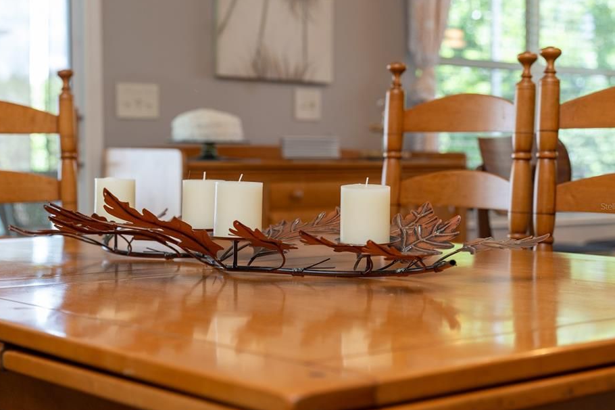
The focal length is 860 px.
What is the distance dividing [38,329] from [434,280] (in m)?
0.51

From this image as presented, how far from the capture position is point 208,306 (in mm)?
846

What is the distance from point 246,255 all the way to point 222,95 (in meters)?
2.34

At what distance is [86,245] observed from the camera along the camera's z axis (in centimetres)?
147

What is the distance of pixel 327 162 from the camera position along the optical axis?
10.6ft

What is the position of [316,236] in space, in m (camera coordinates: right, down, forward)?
(0.01, 0.04, 1.16)

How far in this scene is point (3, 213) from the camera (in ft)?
10.3

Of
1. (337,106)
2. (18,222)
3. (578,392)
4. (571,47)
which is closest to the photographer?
(578,392)

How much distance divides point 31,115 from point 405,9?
260cm

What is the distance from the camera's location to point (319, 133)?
3.89 meters

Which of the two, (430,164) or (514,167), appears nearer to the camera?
(514,167)

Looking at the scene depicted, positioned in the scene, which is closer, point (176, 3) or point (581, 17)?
point (176, 3)

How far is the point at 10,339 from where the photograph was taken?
748mm

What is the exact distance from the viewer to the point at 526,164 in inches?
68.6

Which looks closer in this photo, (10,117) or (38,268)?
(38,268)

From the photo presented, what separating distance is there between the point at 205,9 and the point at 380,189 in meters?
2.62

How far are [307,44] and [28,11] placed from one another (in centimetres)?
121

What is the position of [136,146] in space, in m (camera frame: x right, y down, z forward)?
(-0.67, -0.23, 3.35)

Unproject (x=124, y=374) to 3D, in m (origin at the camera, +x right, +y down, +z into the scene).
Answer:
(-0.14, 0.12, 0.63)

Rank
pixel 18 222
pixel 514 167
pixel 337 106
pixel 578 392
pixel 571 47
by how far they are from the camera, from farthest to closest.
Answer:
pixel 571 47
pixel 337 106
pixel 18 222
pixel 514 167
pixel 578 392

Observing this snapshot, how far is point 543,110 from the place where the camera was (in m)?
1.70

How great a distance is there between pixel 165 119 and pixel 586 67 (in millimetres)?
2878

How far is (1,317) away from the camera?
2.58ft
